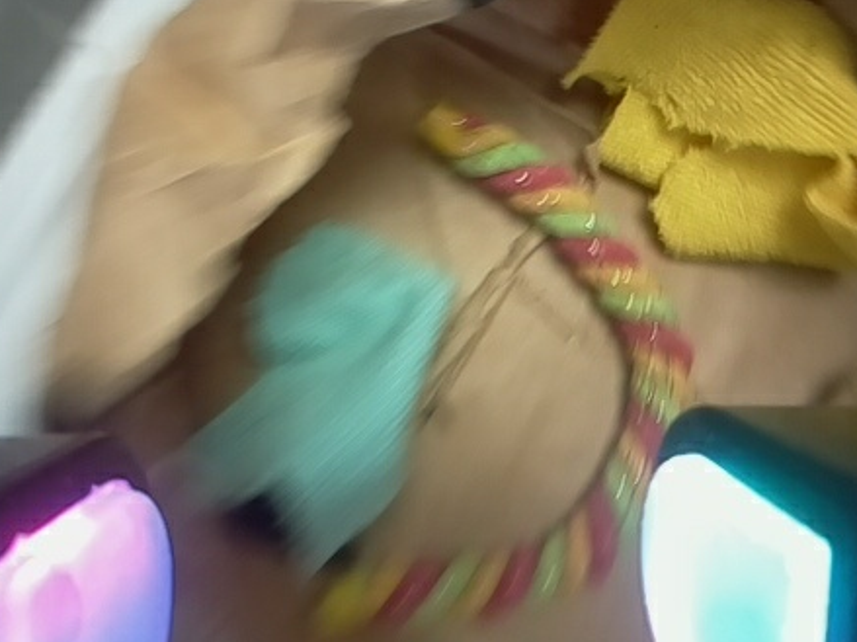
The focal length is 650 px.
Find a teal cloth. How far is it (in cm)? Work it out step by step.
Position in the image: (332, 377)
Opposite edges: (272, 511), (394, 246)
Size in pixels = √((394 − 272)² + (511 − 246)²) = 292 px
Real size ≈ 7.9 cm
Depth = focal length × real size / size in pixels = 650 × 7.9 / 292 = 17.6 cm
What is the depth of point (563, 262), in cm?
20.9
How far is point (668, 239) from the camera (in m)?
0.20
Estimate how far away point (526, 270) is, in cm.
20.9
